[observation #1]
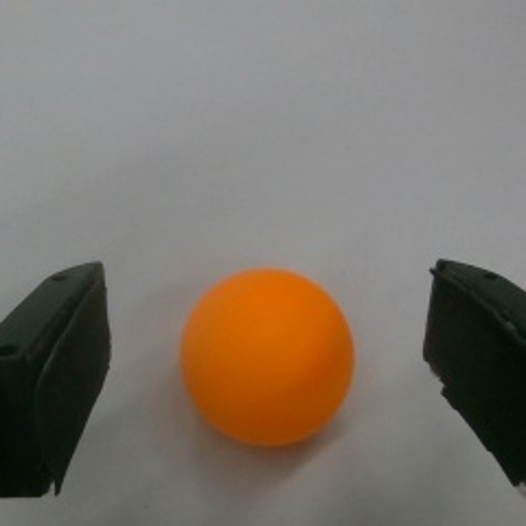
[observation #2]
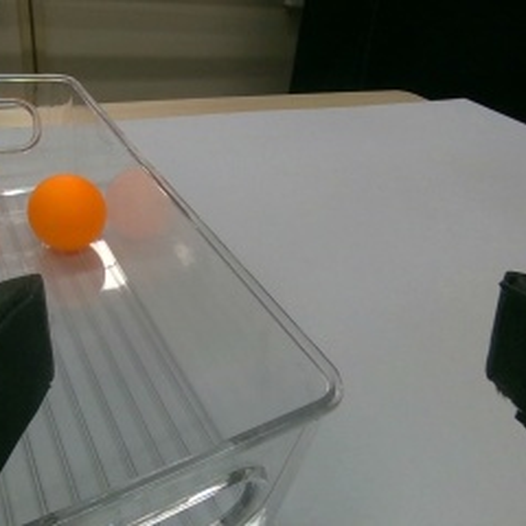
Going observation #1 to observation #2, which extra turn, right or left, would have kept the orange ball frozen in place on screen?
Left

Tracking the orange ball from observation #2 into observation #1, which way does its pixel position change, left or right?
Right

